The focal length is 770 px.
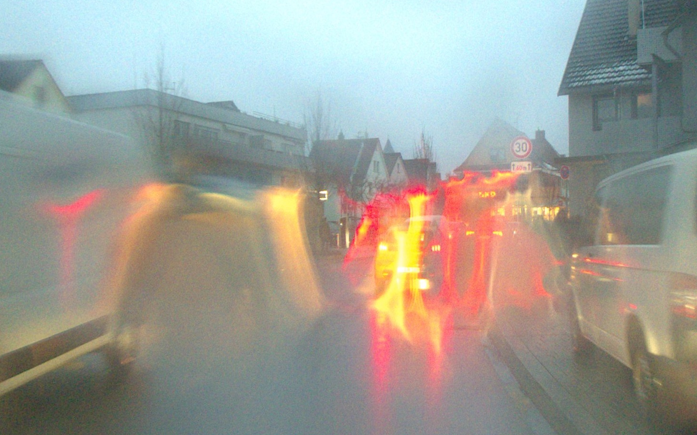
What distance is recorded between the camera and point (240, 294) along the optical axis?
23284 mm

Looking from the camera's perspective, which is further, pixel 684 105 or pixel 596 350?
pixel 684 105

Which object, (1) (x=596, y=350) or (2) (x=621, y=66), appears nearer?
(1) (x=596, y=350)

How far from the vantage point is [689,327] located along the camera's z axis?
4880 millimetres

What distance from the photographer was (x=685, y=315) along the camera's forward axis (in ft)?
16.5

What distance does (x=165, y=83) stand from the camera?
2099cm

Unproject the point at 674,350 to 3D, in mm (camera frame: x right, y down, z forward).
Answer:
(2215, 864, 5178)

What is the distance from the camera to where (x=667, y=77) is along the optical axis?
3004 centimetres

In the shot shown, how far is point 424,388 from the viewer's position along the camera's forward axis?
7.22 m

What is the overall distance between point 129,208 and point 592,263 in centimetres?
486

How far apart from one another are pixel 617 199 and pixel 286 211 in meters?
31.6

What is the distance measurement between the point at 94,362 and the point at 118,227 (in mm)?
1292

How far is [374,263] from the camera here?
57.6 feet

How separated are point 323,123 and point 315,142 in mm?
882

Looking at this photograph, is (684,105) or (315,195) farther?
(315,195)

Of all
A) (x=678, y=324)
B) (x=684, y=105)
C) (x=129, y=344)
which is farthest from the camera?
(x=684, y=105)

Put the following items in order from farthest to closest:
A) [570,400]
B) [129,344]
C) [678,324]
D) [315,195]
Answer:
[315,195] → [129,344] → [570,400] → [678,324]

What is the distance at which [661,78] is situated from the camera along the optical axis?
98.5ft

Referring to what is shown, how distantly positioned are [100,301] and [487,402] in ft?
12.0

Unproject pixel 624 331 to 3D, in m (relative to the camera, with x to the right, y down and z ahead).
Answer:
(2.30, 0.91, 6.37)

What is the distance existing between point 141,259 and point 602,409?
503cm

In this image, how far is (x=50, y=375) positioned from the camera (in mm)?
6050

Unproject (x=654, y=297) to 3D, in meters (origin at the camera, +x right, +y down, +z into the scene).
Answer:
(2.20, 0.55, 5.49)
